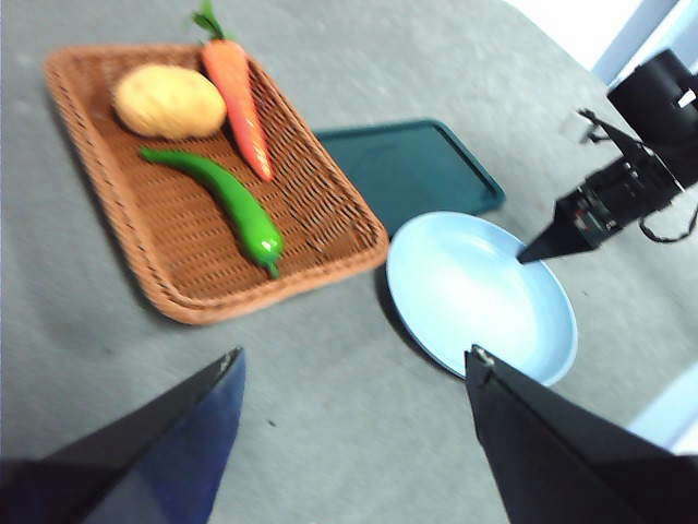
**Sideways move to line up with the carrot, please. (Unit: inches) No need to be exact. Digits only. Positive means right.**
-5

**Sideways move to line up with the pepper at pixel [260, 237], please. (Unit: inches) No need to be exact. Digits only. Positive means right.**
-3

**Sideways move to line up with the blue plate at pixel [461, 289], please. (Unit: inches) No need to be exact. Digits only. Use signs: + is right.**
4

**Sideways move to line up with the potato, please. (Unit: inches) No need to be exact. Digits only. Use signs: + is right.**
-6

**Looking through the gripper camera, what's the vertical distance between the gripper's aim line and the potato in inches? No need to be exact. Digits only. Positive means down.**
-2

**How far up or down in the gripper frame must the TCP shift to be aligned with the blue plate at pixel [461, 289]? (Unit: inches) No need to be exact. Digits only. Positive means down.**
5

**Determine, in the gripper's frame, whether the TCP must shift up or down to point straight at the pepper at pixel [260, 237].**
down

